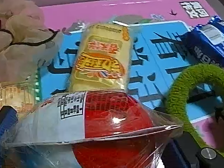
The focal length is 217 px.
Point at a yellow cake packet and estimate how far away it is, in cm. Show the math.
Position in the image: (101, 57)
Edges: (77, 54), (130, 61)
Apparent size = sqrt((130 - 77)**2 + (61 - 54)**2) = 53 px
Real size ~ 3.9 cm
Distance from the camera = focal length * real size / apparent size = 217 * 3.9 / 53 = 16.0 cm
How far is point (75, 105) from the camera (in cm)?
8.2
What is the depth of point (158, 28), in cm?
21.9
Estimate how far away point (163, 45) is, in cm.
20.3
